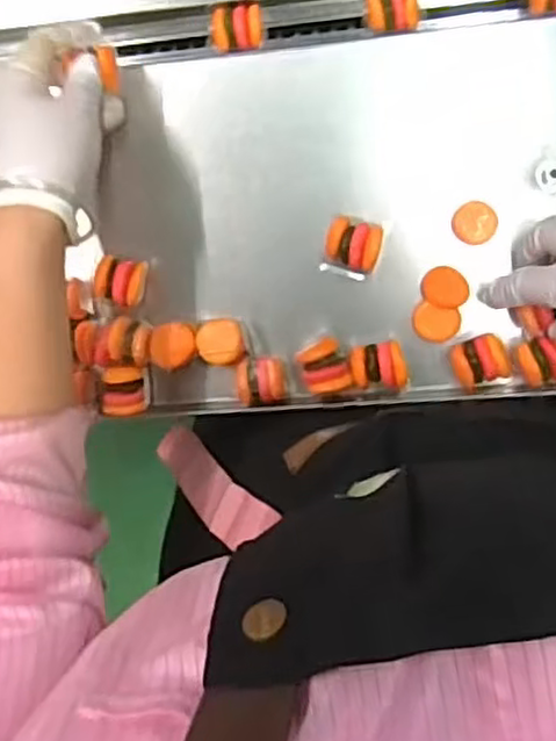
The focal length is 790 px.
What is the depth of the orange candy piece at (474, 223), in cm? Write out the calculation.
Opposite edges: (450, 223), (498, 223)
Real size ≈ 3.0 cm
Apparent size = 498 - 450 = 48 px
Depth = focal length · real size / apparent size = 790 · 3.0 / 48 = 49.4 cm
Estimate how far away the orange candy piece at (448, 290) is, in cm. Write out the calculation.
Opposite edges: (420, 288), (470, 288)
Real size ≈ 3.2 cm
Apparent size = 470 - 420 = 50 px
Depth = focal length · real size / apparent size = 790 · 3.2 / 50 = 50.6 cm
